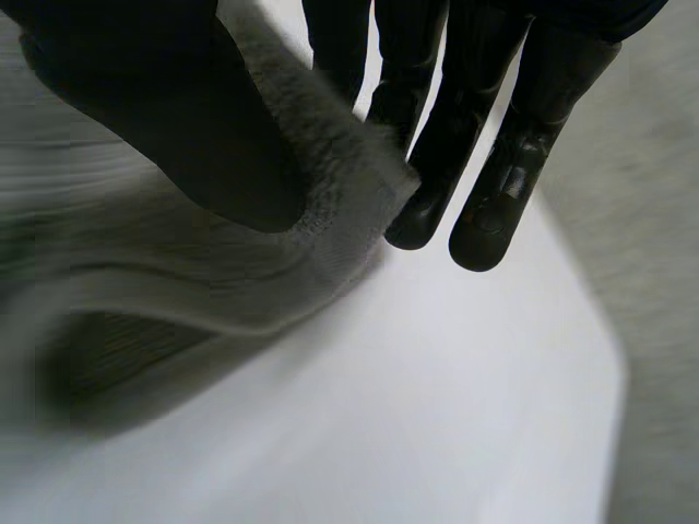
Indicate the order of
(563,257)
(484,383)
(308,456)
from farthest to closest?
(563,257)
(484,383)
(308,456)

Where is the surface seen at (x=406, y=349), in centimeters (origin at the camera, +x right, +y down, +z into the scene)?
(5.3, 7.9, 37.0)

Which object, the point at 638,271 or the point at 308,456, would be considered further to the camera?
the point at 638,271

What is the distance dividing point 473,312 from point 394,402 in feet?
0.48

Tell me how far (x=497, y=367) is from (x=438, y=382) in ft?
0.30

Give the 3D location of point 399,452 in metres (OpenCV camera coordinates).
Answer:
(0.041, 0.150, 0.331)

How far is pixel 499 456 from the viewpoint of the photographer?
0.40 m

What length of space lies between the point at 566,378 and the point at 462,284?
0.20 metres

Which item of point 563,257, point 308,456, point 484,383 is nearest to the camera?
point 308,456

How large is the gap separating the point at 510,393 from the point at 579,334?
189 millimetres

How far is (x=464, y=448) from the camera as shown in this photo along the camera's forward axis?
0.37 m

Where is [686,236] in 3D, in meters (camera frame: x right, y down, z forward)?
(0.400, -0.026, 0.499)

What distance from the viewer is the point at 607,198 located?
0.54 metres

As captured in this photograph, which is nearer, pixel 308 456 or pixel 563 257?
pixel 308 456

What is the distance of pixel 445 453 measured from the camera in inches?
14.09

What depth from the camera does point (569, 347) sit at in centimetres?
53.3

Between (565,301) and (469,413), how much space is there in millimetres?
261

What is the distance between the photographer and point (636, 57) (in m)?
0.47

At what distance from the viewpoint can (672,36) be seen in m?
0.45

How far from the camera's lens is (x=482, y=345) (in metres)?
0.43

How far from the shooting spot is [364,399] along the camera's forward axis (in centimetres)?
32.7

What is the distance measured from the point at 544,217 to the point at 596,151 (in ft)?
0.34
